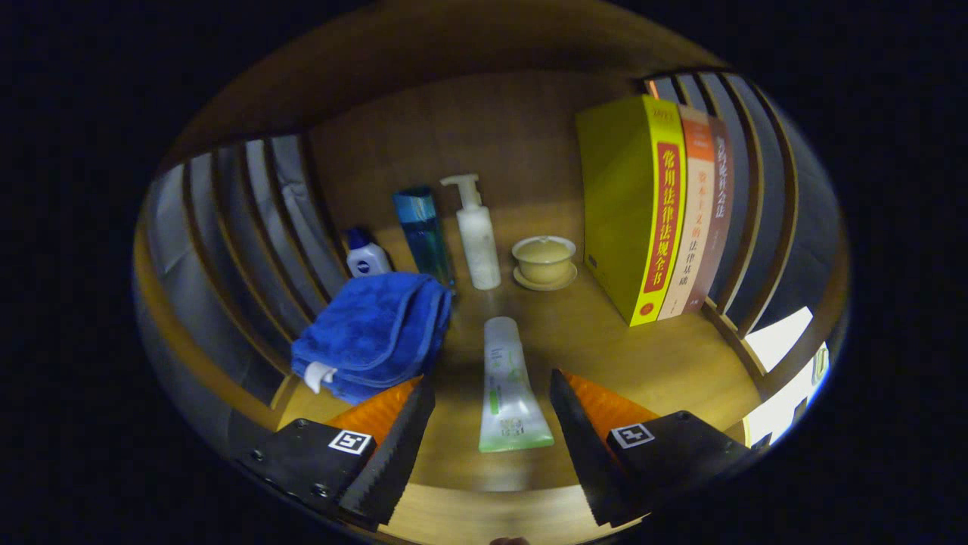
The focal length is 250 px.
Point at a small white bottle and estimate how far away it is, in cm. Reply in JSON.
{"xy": [475, 225], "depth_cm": 32.7}
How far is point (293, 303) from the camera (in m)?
0.253
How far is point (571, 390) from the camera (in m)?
0.117
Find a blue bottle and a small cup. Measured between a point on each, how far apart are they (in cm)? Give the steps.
Blue bottle: at (411, 199), depth ≈ 28.4 cm
Small cup: at (542, 254), depth ≈ 31.4 cm
Difference in the image plane ≈ 18.3 cm
Depth difference = 31.4 − 28.4 = 3.0 cm
Total distance = √(difference in the image plane² + depth difference²) = √(18.3² + 3.0²) = 18.5 cm
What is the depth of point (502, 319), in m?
0.263
